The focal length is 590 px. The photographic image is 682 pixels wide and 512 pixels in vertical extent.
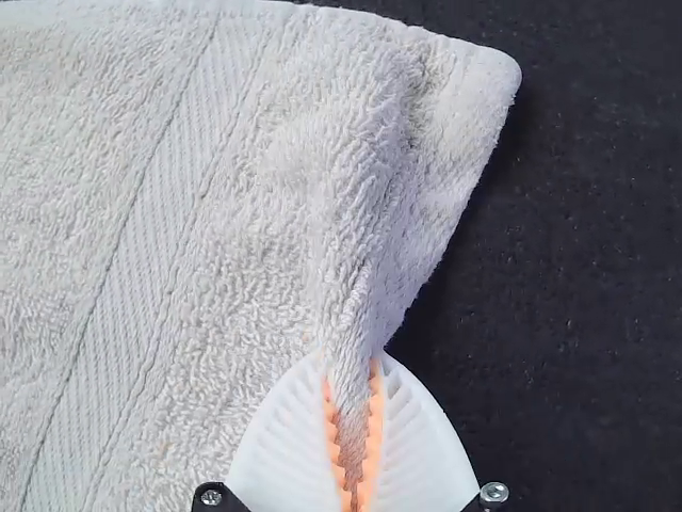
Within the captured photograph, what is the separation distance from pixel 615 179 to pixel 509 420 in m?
0.07

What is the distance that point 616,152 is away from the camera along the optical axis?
0.13 meters

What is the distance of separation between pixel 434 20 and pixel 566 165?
56 millimetres

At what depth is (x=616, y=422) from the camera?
0.11 meters

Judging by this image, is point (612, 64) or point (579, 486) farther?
point (612, 64)

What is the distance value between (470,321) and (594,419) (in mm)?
36

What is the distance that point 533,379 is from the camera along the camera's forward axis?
0.12m

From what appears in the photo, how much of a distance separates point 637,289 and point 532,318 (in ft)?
0.09

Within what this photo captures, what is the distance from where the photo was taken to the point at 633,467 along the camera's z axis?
0.11 meters

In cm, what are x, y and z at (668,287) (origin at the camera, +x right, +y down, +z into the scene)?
(7.7, 0.5, 12.2)

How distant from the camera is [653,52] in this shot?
0.14 meters

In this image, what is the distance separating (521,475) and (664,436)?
3.7 centimetres

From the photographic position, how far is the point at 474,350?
0.12m

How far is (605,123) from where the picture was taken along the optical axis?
0.14 m

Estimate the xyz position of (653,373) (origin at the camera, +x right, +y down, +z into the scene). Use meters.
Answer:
(0.070, 0.024, 0.116)

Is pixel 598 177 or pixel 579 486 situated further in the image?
pixel 598 177

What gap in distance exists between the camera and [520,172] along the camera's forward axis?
5.25 inches

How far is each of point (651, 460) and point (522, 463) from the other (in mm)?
32

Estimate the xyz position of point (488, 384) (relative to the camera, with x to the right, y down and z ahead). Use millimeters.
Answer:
(29, 24, 118)

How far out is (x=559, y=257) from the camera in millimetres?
126
